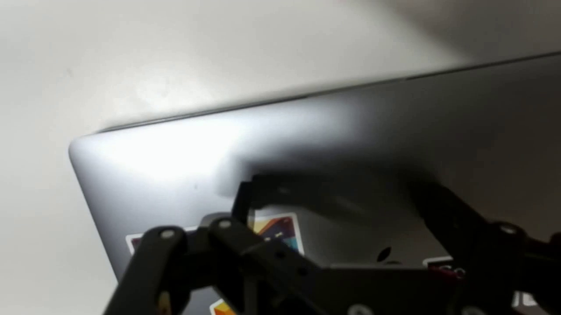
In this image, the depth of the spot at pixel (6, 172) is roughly 20.2 cm.
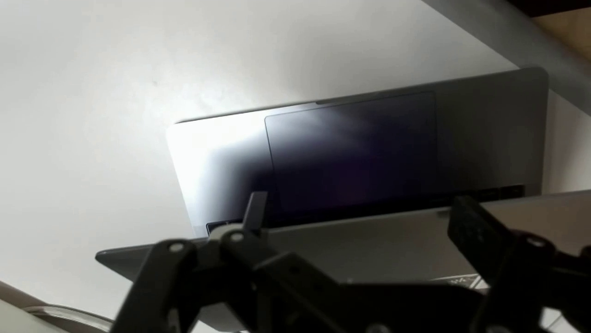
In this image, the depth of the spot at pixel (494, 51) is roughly 26.3 cm.
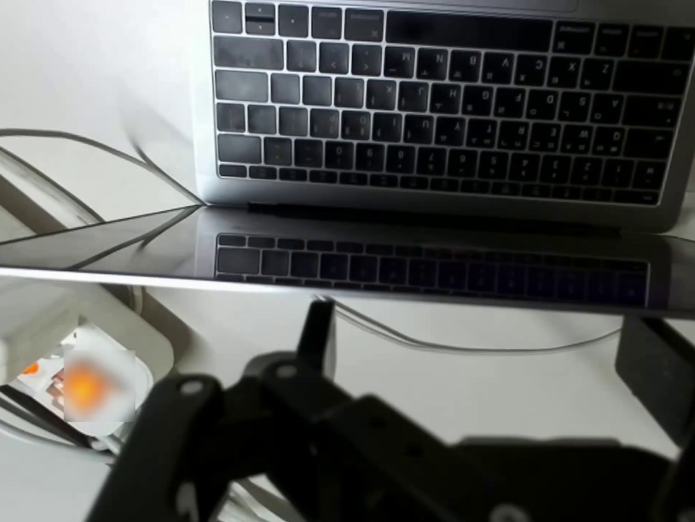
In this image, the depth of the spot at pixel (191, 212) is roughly 32.4 cm.
